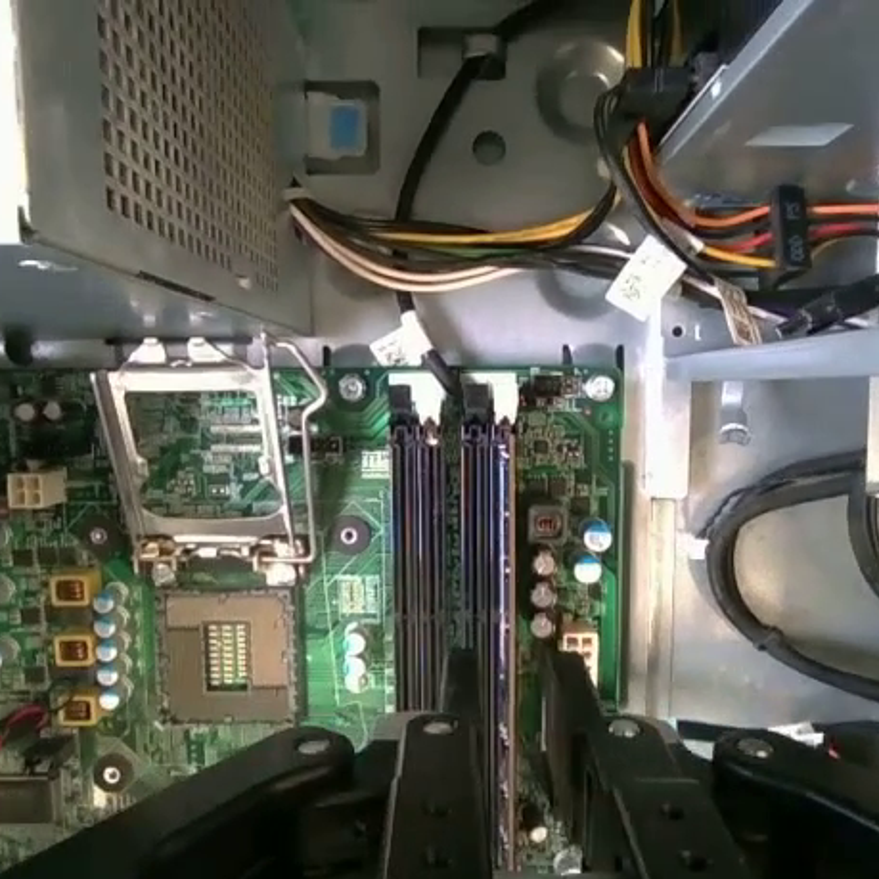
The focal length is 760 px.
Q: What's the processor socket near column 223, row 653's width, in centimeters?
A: 3.9
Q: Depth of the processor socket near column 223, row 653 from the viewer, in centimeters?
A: 22.6
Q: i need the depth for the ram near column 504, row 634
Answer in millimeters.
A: 211
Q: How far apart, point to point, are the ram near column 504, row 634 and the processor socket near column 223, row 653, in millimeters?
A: 86
